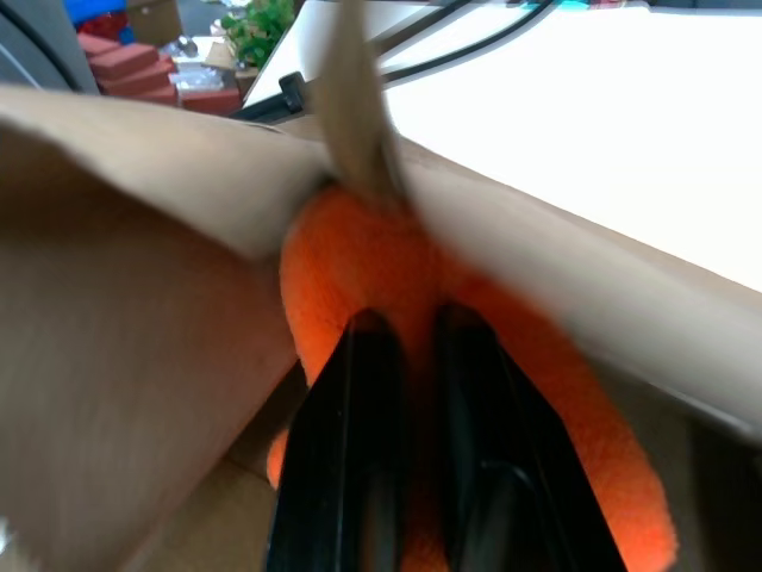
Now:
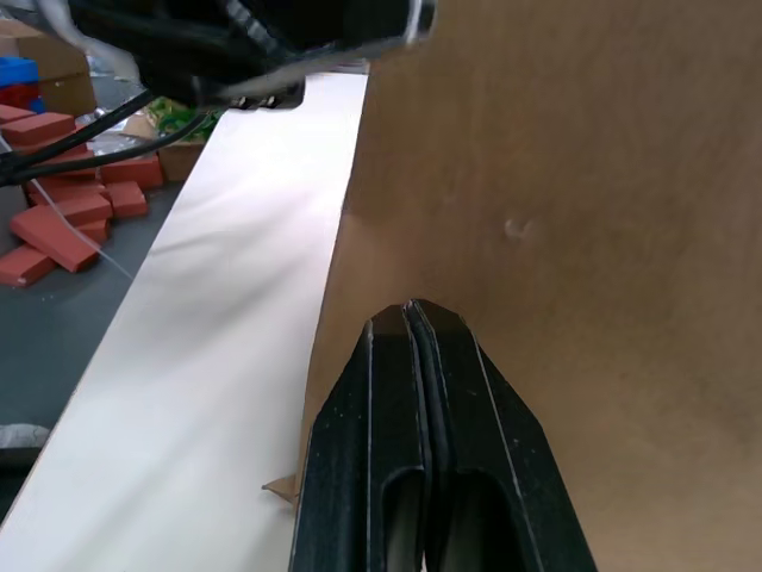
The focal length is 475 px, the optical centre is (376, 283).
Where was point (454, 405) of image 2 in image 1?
on the gripper
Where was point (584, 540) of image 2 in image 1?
on the gripper
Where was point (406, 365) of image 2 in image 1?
on the gripper
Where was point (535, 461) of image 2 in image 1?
on the gripper
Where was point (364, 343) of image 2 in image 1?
on the gripper
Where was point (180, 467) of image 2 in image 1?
out of view
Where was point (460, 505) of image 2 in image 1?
on the gripper
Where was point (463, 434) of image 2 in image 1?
on the gripper
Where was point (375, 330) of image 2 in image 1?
on the gripper
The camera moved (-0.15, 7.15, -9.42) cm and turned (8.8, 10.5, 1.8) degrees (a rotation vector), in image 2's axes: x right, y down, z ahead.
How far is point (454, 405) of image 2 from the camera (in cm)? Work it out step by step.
In image 1: it moves with the camera, so can't triangulate
Depth ≈ 6.4 cm
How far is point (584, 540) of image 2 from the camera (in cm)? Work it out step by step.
In image 1: it moves with the camera, so can't triangulate
Depth ≈ 5.3 cm
